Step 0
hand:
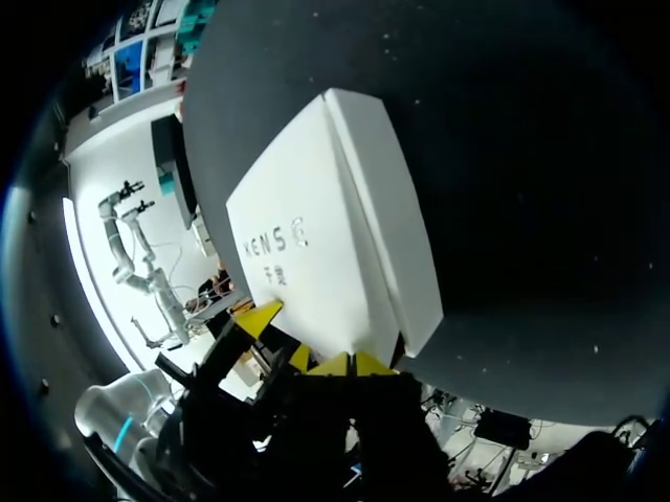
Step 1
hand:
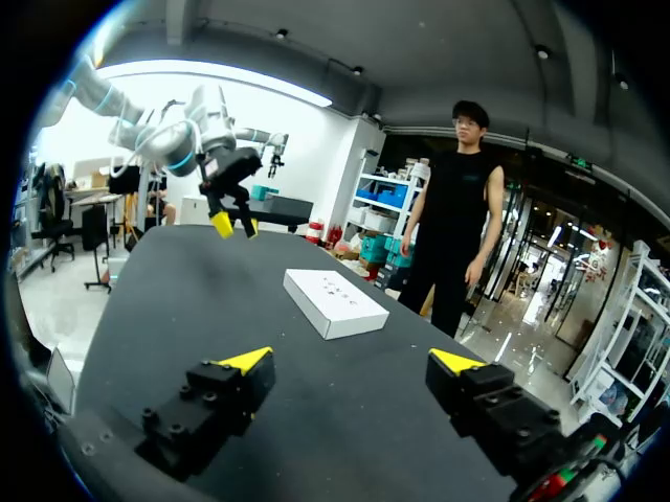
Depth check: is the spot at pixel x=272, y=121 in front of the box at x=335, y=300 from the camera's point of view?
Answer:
no
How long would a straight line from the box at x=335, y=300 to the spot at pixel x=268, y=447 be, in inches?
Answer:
approximately 11.6 inches
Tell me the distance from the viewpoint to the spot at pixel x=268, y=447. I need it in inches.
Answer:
approximately 6.0 inches
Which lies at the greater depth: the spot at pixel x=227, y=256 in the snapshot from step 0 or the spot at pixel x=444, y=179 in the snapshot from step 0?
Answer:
the spot at pixel x=227, y=256 in the snapshot from step 0
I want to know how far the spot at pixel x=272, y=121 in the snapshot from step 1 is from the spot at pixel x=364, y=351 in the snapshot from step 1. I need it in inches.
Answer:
approximately 136.8 inches
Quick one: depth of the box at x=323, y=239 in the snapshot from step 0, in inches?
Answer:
approximately 3.9 inches
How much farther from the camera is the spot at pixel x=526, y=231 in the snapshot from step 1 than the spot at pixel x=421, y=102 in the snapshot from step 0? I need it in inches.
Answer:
131.3 inches
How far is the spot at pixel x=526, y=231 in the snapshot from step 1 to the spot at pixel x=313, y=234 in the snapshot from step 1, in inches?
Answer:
approximately 169.8 inches
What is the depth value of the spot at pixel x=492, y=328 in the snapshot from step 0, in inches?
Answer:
approximately 4.5 inches
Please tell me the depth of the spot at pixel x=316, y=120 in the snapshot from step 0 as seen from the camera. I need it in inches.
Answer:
approximately 3.1 inches
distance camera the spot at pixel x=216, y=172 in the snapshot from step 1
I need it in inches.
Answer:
approximately 12.2 inches
